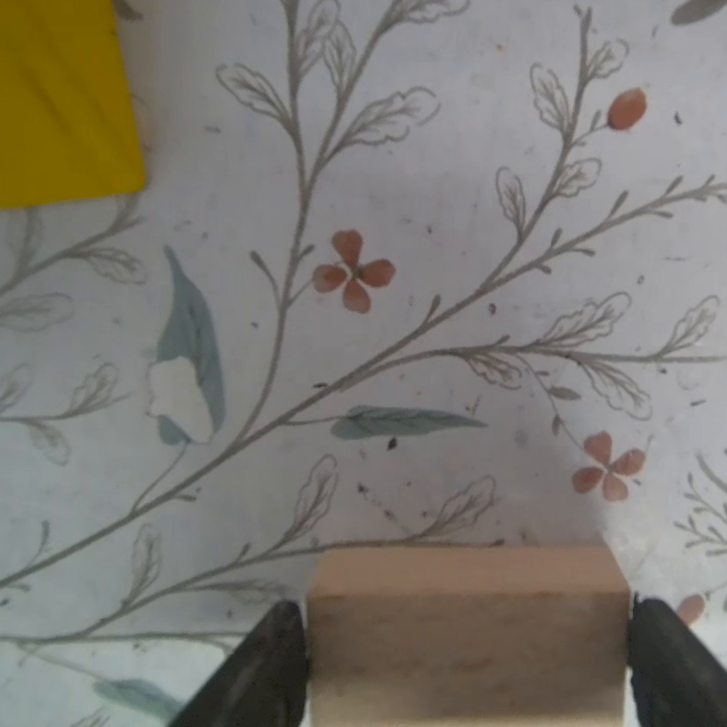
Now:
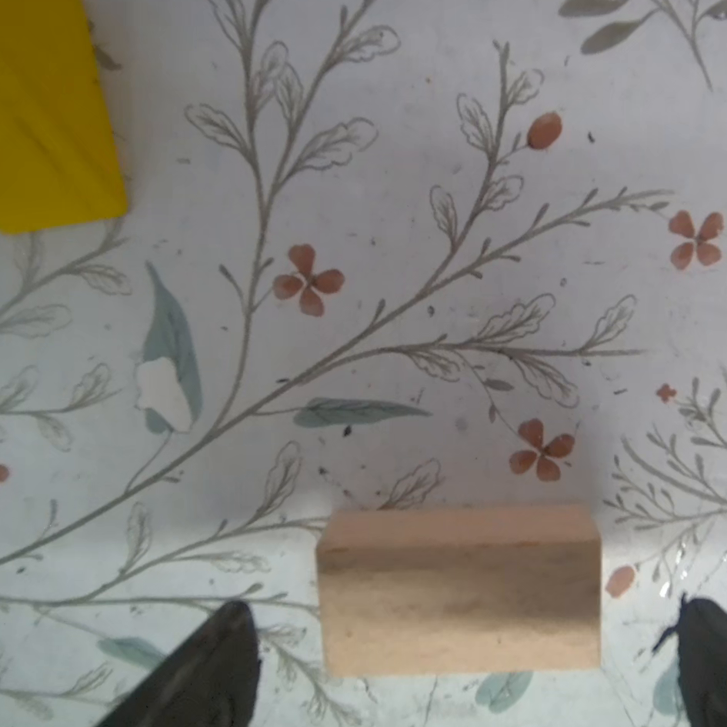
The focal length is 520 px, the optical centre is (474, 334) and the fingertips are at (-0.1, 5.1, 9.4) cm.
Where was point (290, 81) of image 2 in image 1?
[341, 42]
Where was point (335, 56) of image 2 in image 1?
[394, 15]
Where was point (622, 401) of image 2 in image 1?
[699, 413]
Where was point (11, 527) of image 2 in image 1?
out of view
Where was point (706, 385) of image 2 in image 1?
out of view
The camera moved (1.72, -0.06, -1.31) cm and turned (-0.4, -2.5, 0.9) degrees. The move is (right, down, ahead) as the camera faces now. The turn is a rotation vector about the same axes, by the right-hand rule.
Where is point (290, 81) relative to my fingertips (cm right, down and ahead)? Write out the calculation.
In image 1: (341, 42)
Lens distortion: small
With the camera's turn undone = (341, 42) rotated by (0.4, 2.5, -0.9) degrees = (360, 42)
Parallax in x = 360 − 290 = 70 px
Pixels from centre = 360 − 474 = -114 px
Depth = (focal length × move right − pixels from centre × move ahead) ÷ parallax = (520 × 1.72 − (-114) × (-1.31)) ÷ 70 = (894.4 − 149.34) ÷ 70 = 745.06 ÷ 70 = 10.6 cm
Right of the camera ≈ -3.7 cm
Down from the camera ≈ -4.8 cm
Offset = (right, down, depth) − fingertips = (-3.7, -4.8, 10.6) − (-0.1, 5.1, 9.4) = (-3.6, -9.9, 1.2) cm
Between the fingers? no
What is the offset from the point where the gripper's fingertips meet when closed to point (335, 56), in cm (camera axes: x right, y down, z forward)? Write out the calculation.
In image 1: (394, 15)
Lens distortion: small
With the camera's turn undone = (394, 15) rotated by (0.4, 2.5, -0.9) degrees = (412, 13)
Parallax in x = 412 − 335 = 77 px
Pixels from centre = 412 − 474 = -62 px
Depth = (focal length × move right − pixels from centre × move ahead) ÷ parallax = (520 × 1.72 − (-62) × (-1.31)) ÷ 77 = (894.4 − 81.22) ÷ 77 = 813.18 ÷ 77 = 10.6 cm
Right of the camera ≈ -2.8 cm
Down from the camera ≈ -5.3 cm
Offset = (right, down, depth) − fingertips = (-2.8, -5.3, 10.6) − (-0.1, 5.1, 9.4) = (-2.7, -10.4, 1.2) cm
Between the fingers? no
